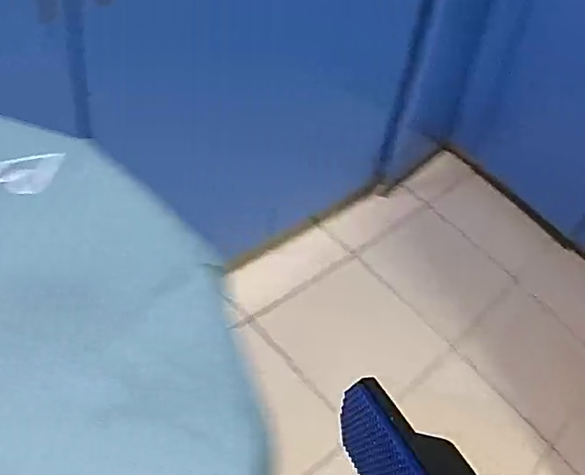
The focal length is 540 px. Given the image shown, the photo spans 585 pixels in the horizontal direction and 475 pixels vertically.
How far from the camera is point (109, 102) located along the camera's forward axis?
61.0cm

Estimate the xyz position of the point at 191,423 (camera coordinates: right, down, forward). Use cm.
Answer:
(-4.1, 8.2, 22.4)

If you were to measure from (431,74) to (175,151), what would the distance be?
698 mm

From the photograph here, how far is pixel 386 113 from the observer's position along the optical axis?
3.766 feet

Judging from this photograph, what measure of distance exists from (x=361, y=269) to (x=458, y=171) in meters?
0.54

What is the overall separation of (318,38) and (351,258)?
50.9cm

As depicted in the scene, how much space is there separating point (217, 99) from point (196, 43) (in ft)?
0.35

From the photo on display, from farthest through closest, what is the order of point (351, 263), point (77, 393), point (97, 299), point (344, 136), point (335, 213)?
point (335, 213) > point (351, 263) > point (344, 136) > point (97, 299) > point (77, 393)

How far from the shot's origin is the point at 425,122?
1.31 m

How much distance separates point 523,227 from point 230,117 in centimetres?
95.3

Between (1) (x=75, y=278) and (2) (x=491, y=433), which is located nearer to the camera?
(1) (x=75, y=278)

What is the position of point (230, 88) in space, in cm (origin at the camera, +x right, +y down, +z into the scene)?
(-8.3, -21.4, 75.4)

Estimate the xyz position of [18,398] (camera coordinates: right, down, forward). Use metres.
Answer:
(-0.120, 0.074, 0.213)

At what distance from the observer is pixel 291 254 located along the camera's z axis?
1.15m

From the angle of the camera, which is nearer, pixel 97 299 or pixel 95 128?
pixel 97 299

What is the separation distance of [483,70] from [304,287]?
773 mm

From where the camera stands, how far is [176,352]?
249 millimetres

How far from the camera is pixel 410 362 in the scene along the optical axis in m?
1.02

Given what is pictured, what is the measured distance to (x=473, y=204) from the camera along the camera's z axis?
141.3 cm

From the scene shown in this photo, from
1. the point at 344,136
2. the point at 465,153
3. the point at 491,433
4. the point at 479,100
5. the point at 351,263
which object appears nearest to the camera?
the point at 491,433

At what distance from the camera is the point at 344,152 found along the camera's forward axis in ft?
3.67

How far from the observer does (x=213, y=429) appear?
0.22 meters

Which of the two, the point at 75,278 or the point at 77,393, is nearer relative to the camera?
the point at 77,393
